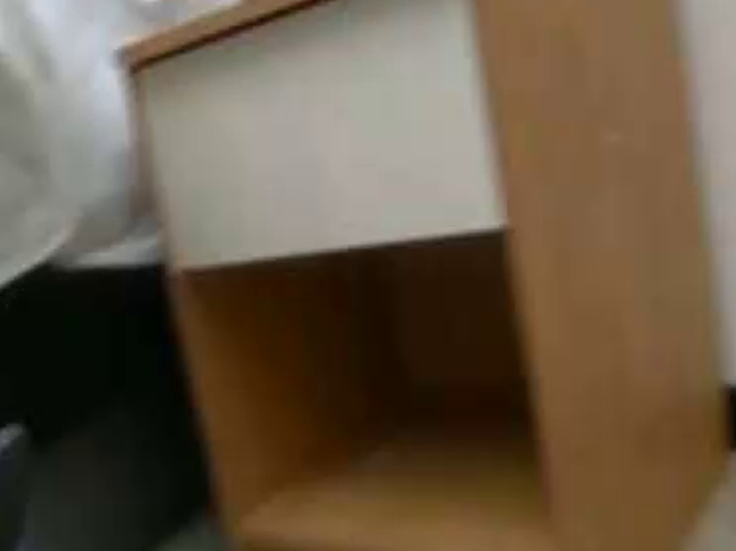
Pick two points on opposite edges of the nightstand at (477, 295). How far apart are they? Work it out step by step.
True span ≈ 49.6 cm
Opposite edges: (183, 351), (707, 252)
Span in pixels = √((707 − 183)² + (351 − 252)²) = 533 px
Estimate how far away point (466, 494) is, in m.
0.903
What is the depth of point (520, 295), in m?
0.696
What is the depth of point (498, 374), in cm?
108.7
